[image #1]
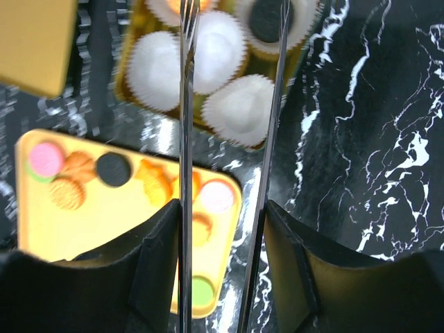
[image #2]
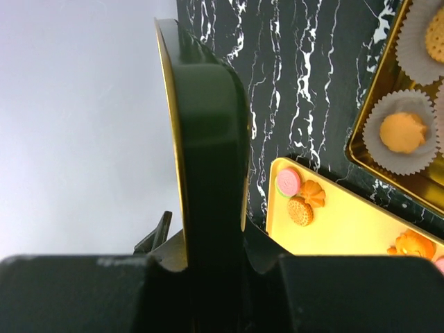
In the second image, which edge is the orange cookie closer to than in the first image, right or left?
Right.

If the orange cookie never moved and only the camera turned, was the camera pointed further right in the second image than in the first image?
No.

